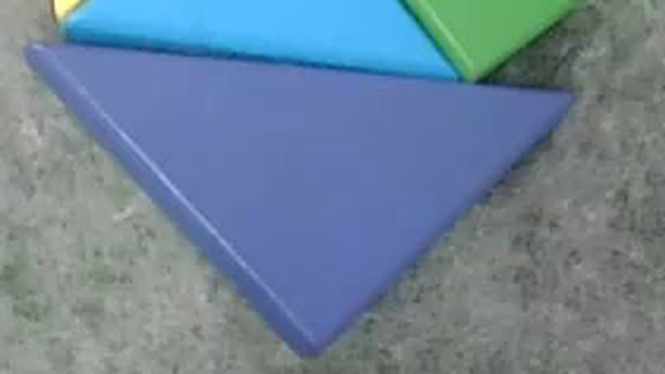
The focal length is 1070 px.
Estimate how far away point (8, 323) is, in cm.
12.8
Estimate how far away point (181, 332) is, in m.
0.13
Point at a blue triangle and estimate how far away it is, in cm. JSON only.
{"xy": [311, 178], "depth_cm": 12.4}
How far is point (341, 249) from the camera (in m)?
0.12
